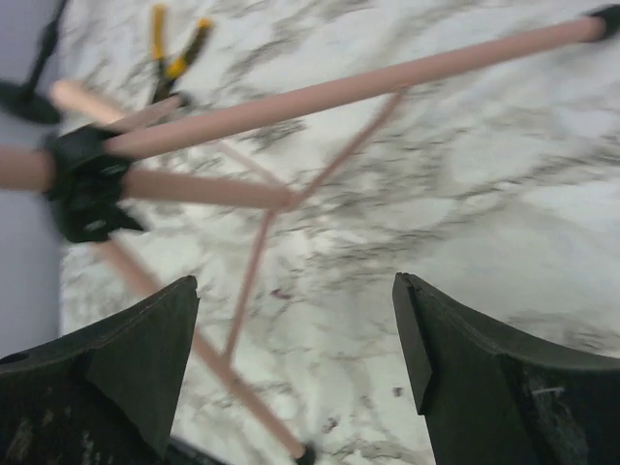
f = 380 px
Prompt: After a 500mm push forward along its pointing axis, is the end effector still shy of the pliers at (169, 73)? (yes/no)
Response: no

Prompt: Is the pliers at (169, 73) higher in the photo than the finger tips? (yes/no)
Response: yes

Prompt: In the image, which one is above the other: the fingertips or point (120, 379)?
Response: the fingertips

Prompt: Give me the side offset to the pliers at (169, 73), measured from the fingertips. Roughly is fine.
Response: left 18cm

